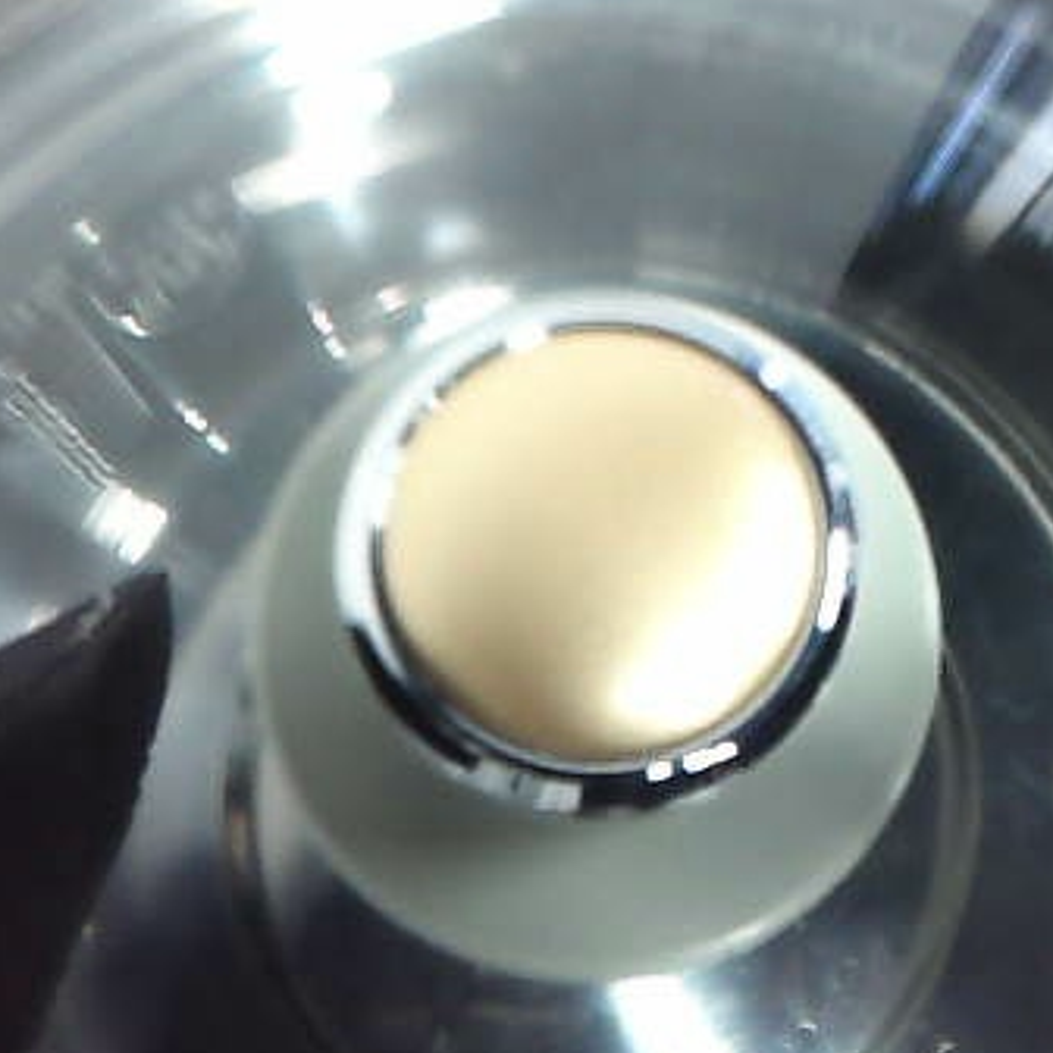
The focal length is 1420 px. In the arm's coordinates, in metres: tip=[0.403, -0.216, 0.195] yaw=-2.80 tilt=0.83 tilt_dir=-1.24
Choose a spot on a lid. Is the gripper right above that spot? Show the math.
Lid: at (227, 289)
Going straight down, the gripper lands at: (655, 612)
Offset right in the image ~ -0.068 m
Offset up in the image ~ 0.073 m
Image right, in the arm's axes = (cos(yaw), sin(yaw)) = (cos(-2.80), sin(-2.80)) = (-0.942, -0.335)
Image up, in the arm's axes = (-sin(yaw), cos(yaw)) = (0.335, -0.942)
Move = offset right * image right + offset up * image up = -0.068 * (-0.942, -0.335) + 0.073 * (0.335, -0.942) = (0.089, -0.046) m
Target = tip + move = (0.403, -0.216) + (0.089, -0.046) = (0.492, -0.262) m
Length of the move = sqrt(0.089**2 + (-0.046)**2) = 0.100 m
Lined up (within 0.02 m)? 0.100 >= 0.02, so no
